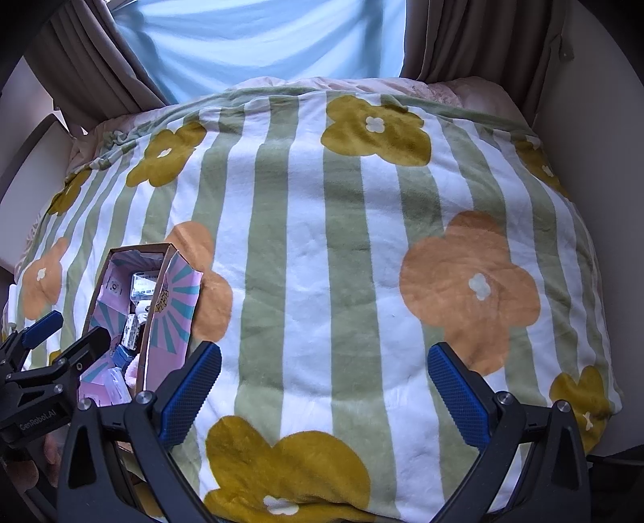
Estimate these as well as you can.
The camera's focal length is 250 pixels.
(1) Distance of the spot at pixel column 157, row 297 relative to the spot at pixel column 199, row 260 (centimetres)? No need to be exact. Return JSON.
Solution: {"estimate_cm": 13}
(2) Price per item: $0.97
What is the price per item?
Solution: The price per item is $0.97.
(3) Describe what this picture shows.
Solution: Black grippers with blue pads reach over a bed with a green and white striped, flowered cover, where an open box of small items sits on the left.
(4) Tell me the distance from the viewpoint to the spot at pixel column 157, row 297. Report lengths in centimetres. No need to be exact. Return JSON.
Solution: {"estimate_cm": 28}
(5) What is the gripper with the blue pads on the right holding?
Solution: Nothing, it's empty
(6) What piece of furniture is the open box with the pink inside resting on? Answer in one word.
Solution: Bed
